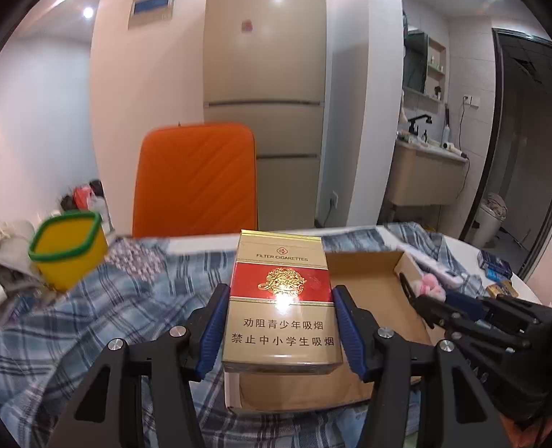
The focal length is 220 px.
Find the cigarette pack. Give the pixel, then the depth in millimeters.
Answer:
(281, 301), 106 millimeters

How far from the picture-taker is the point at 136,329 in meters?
0.184

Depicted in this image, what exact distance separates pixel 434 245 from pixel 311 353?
393 millimetres

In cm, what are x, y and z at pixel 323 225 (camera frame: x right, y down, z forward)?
(36.1, 1.3, 166.4)

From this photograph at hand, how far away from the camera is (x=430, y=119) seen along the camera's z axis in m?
1.227

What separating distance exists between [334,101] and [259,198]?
0.851 metres

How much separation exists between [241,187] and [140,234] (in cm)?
35.2

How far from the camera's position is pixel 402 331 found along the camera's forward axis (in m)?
0.218

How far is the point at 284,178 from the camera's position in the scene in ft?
3.353

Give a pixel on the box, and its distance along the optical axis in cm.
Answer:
[363,272], 29.9 cm

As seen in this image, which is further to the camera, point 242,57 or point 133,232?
point 242,57

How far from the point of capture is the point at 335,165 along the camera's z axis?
1.391 m

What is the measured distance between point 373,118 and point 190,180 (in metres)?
0.975

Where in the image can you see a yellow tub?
[67,249]

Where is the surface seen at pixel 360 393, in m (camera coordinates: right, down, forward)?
(0.082, 0.165, 0.158)

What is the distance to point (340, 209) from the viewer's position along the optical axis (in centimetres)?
138.1

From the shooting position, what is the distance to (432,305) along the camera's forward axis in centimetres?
13.7

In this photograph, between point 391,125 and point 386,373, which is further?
point 391,125

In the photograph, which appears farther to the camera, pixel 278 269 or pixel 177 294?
pixel 177 294

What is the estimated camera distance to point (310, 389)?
166 millimetres
